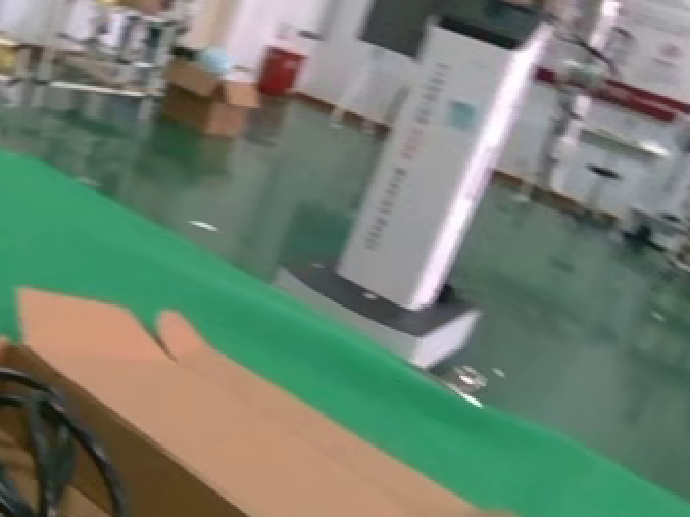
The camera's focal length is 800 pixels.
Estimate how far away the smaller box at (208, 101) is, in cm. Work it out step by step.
Real span: about 61.7 cm
Endpoints: (168, 87), (248, 116)
Span in the image = sqrt((248 - 168)^2 + (116 - 87)^2) = 85 px
Distance from the camera = focal length * real span / span in the image = 800 * 61.7 / 85 = 580.7 cm
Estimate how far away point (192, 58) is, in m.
5.69
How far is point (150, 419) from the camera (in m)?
0.44
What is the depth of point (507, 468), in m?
0.61
